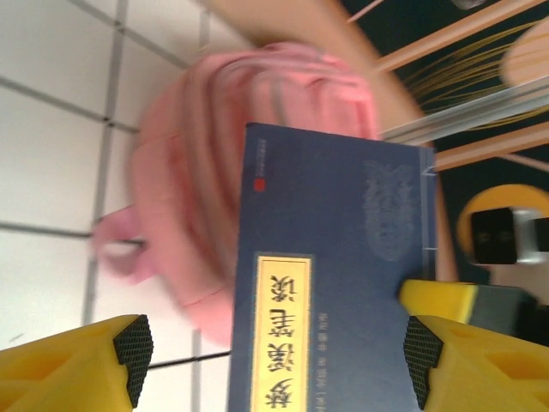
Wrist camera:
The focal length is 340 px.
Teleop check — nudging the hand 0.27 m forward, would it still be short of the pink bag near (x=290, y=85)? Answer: Yes
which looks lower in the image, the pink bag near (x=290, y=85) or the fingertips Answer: The fingertips are lower in the image.
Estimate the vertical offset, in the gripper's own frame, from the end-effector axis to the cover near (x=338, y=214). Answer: You'd move 0.023 m down.
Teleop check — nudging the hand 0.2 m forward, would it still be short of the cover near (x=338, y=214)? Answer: No
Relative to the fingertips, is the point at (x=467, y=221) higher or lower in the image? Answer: The point at (x=467, y=221) is higher in the image.
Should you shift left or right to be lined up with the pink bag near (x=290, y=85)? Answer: right
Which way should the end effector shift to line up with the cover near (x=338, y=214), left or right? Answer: Hmm, right.
